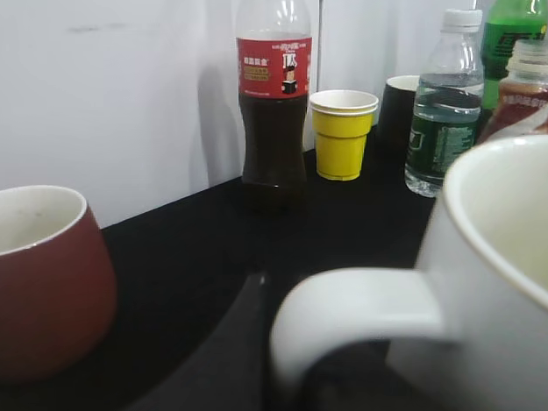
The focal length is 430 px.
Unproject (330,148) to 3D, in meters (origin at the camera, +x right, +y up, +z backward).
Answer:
(0.059, 0.059, -0.447)

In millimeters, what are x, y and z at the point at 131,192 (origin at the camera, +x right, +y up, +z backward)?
(-129, 12, -390)

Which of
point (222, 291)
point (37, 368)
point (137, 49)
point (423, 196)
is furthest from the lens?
point (423, 196)

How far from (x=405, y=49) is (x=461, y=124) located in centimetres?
28.4

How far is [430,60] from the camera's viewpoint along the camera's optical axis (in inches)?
15.58

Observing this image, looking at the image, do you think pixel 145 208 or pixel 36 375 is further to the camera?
pixel 145 208

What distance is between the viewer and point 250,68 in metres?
0.33

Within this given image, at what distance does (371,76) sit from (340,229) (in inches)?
11.90

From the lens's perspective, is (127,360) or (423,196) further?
(423,196)

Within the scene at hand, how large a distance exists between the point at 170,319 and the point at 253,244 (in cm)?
9.8

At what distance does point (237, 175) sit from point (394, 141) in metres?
0.19

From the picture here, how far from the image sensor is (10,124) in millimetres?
310

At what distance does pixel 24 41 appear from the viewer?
29.9 centimetres

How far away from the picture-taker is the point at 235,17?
40.4cm

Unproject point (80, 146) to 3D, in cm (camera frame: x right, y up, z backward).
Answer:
(-15.6, 4.7, -34.7)

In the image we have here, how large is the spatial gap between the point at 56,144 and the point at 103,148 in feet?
0.12

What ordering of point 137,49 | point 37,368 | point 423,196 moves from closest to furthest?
1. point 37,368
2. point 137,49
3. point 423,196

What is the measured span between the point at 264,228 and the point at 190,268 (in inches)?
3.07

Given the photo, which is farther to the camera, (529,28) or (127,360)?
(529,28)

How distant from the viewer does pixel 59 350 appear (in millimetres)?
232

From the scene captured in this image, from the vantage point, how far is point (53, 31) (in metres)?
0.31

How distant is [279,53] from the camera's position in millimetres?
322

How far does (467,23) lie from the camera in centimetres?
37.1
